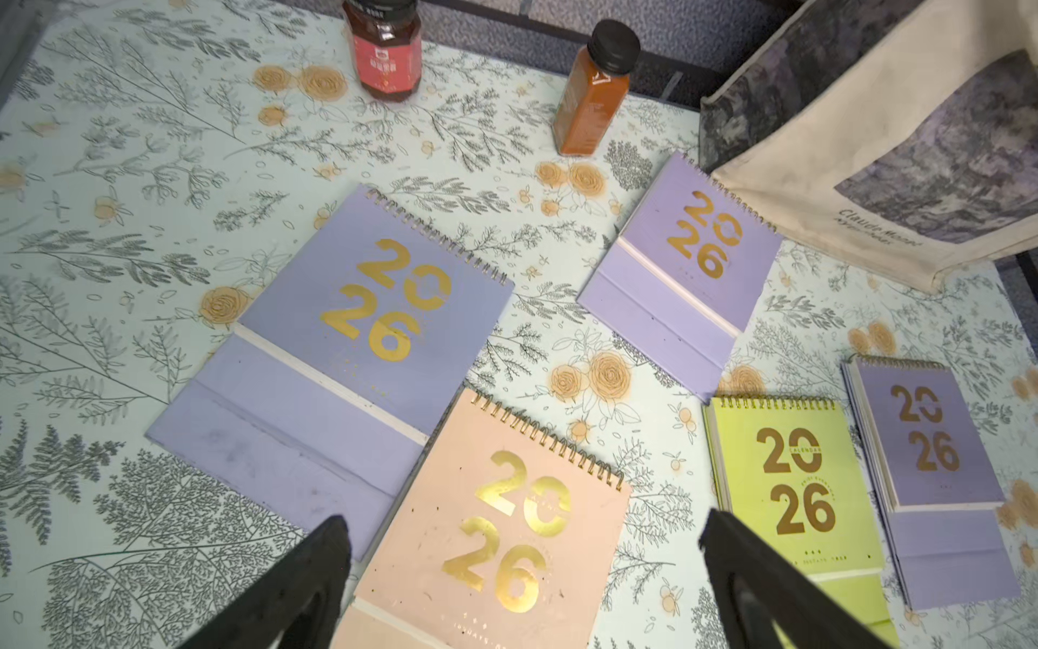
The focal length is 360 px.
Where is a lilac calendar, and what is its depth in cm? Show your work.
Position in the image: (676, 285)
Edges: (622, 231), (750, 315)
Apparent size = sqrt((750 - 622)**2 + (315 - 231)**2) = 153 px
Actual size ~ 15.3 cm
Depth = focal length * actual size / apparent size = 360 * 15.3 / 153 = 36.0 cm
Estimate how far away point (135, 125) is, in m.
0.283
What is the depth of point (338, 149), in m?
0.323
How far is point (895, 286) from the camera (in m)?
0.463
